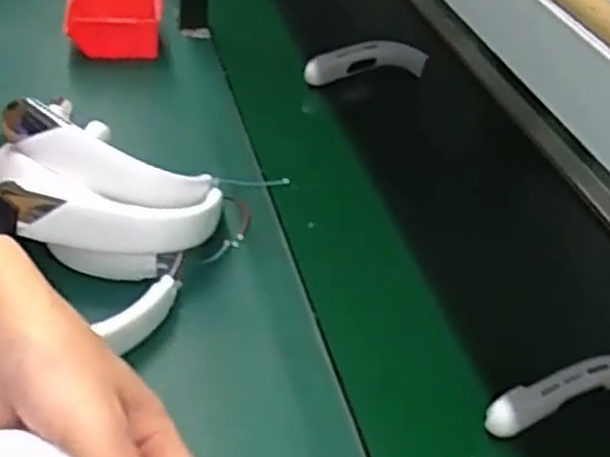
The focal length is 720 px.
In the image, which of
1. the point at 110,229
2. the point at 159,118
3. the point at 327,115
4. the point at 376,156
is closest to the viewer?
the point at 110,229

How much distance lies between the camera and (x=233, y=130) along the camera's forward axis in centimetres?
95.2

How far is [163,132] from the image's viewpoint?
959 mm

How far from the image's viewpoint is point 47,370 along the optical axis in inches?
11.00

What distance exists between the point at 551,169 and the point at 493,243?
0.17 metres

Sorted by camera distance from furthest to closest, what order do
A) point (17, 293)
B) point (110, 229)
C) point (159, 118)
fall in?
point (159, 118) > point (110, 229) > point (17, 293)

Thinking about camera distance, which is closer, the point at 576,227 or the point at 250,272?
the point at 250,272

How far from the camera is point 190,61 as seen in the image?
1105 mm

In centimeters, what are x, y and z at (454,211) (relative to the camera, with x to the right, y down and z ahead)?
(24.6, -2.9, 117.5)

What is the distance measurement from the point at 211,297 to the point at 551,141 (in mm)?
540

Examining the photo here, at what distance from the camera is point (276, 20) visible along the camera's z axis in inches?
64.94

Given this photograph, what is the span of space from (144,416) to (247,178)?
1.944 ft

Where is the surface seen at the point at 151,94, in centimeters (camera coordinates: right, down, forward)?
(-21.4, -19.1, 102.1)

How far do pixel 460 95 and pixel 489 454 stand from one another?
1.947ft

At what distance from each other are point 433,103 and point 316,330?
54.7 cm

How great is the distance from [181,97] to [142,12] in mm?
157

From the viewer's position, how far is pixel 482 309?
3.849ft

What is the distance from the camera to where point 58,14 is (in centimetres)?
122.7

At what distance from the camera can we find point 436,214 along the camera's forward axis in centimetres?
119.3

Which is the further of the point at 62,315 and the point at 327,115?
the point at 327,115

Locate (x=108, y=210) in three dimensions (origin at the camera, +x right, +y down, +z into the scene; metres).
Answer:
(-0.188, -0.019, 0.717)

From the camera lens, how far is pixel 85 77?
104.6 cm
